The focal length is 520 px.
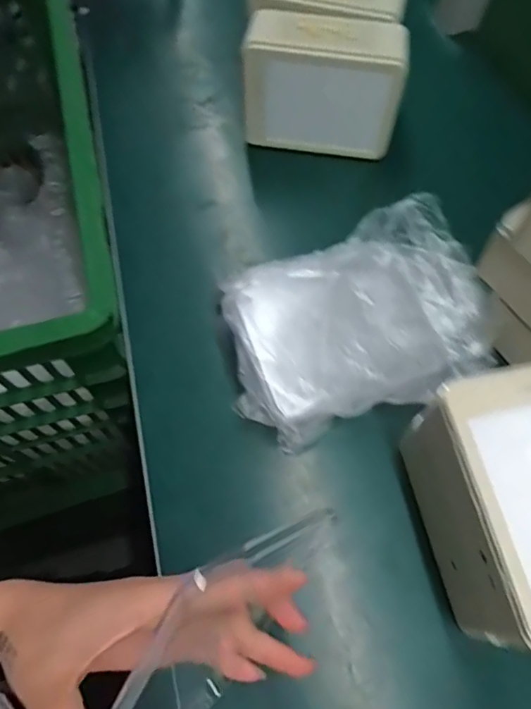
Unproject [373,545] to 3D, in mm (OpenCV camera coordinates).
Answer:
(76, 133, 366)

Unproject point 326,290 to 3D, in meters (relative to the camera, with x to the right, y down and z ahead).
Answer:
(0.047, -0.049, 0.404)

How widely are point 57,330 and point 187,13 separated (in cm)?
50.4

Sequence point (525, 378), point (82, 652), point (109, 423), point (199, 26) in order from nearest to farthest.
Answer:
point (82, 652)
point (525, 378)
point (109, 423)
point (199, 26)

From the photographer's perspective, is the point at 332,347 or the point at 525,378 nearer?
the point at 525,378

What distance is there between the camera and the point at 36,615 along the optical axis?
10.22 inches

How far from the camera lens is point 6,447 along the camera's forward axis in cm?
54.0

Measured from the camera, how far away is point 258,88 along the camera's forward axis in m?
0.473

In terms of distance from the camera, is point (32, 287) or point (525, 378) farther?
point (32, 287)

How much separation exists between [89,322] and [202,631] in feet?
0.695

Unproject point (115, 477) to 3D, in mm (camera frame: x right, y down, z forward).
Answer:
(-201, 165, 700)

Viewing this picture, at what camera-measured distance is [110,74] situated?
554mm

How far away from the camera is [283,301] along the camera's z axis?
39.9cm

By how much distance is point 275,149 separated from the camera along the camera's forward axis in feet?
1.715

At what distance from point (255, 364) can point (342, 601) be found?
0.172m

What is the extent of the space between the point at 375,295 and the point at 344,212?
0.597 feet

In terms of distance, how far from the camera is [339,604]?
1.155ft

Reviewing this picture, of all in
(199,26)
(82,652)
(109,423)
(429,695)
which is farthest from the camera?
(199,26)

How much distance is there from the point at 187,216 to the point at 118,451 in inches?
12.08

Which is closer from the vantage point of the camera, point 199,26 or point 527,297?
point 527,297

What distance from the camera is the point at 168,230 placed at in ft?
1.585

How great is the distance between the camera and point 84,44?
486mm

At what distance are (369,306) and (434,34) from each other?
0.379 metres
